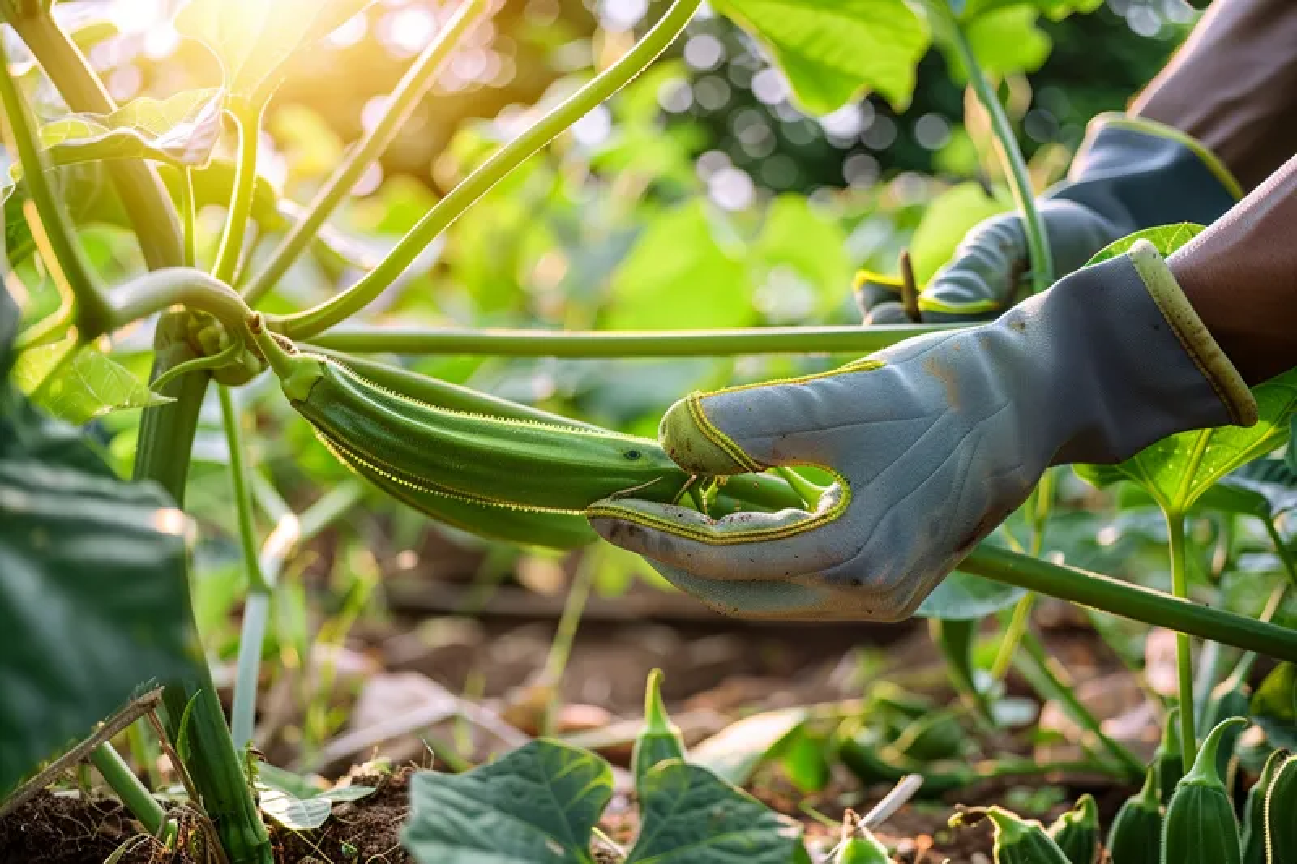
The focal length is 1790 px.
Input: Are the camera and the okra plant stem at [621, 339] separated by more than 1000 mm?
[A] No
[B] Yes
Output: A
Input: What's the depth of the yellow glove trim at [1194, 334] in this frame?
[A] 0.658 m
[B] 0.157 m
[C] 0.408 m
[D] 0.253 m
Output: A
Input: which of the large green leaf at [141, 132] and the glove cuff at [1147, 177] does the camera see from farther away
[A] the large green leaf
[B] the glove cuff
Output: B
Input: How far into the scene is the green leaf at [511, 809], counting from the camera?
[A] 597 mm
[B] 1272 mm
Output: A
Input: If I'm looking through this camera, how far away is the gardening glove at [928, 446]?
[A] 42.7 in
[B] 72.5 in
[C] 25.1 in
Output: C
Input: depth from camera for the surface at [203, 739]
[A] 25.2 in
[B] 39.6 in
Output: A
